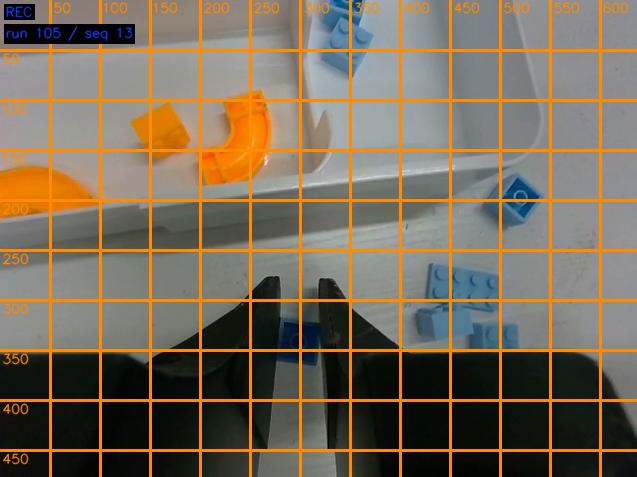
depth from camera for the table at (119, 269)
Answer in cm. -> 14.9 centimetres from the camera.
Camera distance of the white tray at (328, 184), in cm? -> That's 11.9 centimetres.
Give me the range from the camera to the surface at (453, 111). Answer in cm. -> Roughly 17.3 centimetres.
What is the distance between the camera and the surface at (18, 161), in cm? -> Close to 14.5 centimetres.
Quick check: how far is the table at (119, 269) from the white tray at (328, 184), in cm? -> Looks like 9.0 centimetres.
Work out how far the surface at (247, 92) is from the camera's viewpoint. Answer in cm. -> Its depth is about 15.9 centimetres.
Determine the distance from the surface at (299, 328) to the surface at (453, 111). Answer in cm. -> About 11.6 centimetres apart.
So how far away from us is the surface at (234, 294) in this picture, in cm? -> Roughly 15.4 centimetres.
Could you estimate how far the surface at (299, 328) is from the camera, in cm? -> Close to 15.2 centimetres.
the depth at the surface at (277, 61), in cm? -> Approximately 16.2 centimetres.
